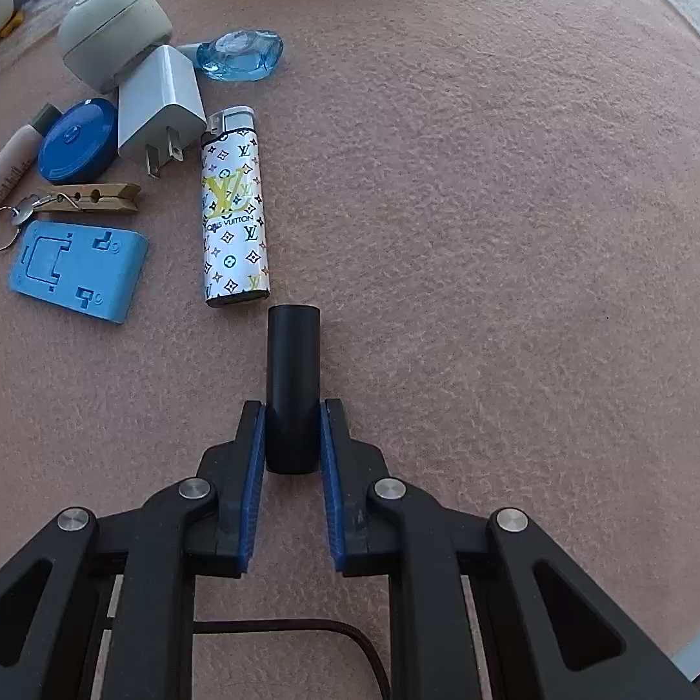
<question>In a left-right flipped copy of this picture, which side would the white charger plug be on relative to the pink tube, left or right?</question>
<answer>left</answer>
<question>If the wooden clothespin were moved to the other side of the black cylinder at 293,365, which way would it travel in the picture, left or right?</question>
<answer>right</answer>
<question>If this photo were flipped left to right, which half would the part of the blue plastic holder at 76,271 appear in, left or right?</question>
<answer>right</answer>
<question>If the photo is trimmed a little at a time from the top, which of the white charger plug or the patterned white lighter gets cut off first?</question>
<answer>the white charger plug</answer>
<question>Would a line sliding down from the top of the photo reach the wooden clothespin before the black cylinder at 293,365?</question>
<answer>yes</answer>
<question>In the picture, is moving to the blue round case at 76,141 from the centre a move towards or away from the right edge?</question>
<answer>away from</answer>
